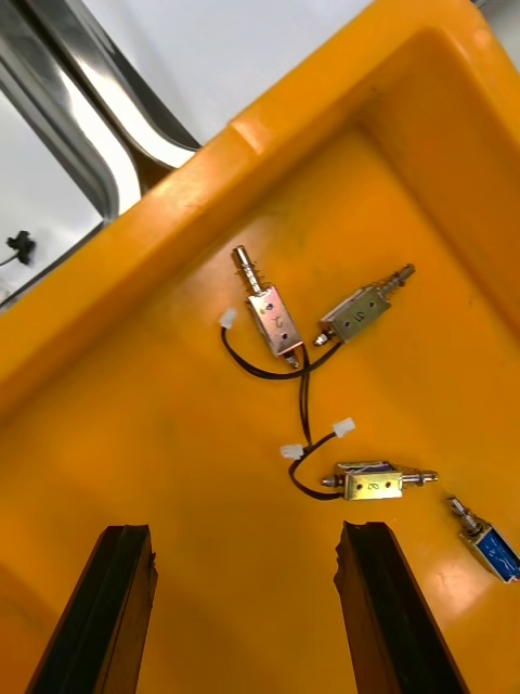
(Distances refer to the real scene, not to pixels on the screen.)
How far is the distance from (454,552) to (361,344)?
127 millimetres

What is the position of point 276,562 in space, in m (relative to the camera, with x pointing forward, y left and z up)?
(0.216, -0.014, -0.115)

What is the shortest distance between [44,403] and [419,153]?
0.207 m

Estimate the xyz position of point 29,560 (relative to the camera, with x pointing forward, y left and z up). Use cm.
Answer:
(19.9, 10.4, -10.6)

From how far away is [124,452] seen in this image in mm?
202

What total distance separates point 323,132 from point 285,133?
1.76 inches

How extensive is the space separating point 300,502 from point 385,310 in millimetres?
105

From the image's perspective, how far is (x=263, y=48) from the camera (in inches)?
7.88

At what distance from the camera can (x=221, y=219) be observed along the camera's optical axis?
17.7 cm

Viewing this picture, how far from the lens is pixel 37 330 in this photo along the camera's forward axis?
131 millimetres

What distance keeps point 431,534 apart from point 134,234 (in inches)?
8.42

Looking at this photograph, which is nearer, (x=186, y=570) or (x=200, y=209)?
(x=200, y=209)

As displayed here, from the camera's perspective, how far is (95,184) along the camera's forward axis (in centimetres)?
18.4

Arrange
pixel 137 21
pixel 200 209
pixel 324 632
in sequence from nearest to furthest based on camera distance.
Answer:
1. pixel 200 209
2. pixel 137 21
3. pixel 324 632

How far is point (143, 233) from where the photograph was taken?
13.4cm

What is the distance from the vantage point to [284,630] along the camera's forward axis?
21.9cm

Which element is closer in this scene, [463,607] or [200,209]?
[200,209]

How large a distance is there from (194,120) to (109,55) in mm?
43

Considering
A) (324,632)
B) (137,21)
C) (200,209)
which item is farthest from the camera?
(324,632)

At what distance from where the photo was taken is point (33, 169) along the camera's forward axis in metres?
0.188

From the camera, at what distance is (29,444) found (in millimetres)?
196

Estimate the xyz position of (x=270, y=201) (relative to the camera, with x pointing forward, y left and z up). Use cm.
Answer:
(20.4, -1.0, 6.5)

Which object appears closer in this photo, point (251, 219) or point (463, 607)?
point (251, 219)
